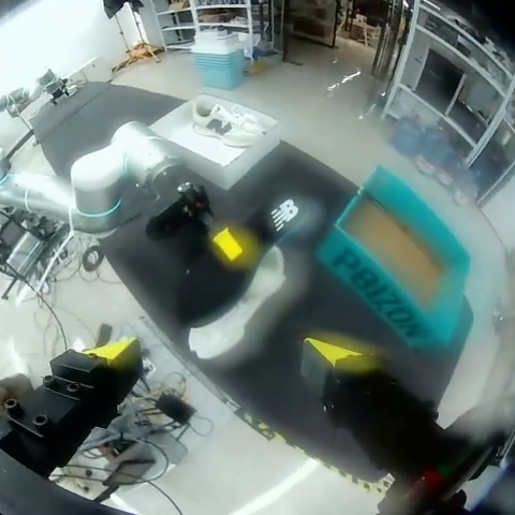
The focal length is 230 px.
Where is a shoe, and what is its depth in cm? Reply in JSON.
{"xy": [237, 315], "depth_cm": 45.1}
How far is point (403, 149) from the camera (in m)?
1.539
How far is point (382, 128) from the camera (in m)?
1.757
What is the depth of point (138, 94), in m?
0.983
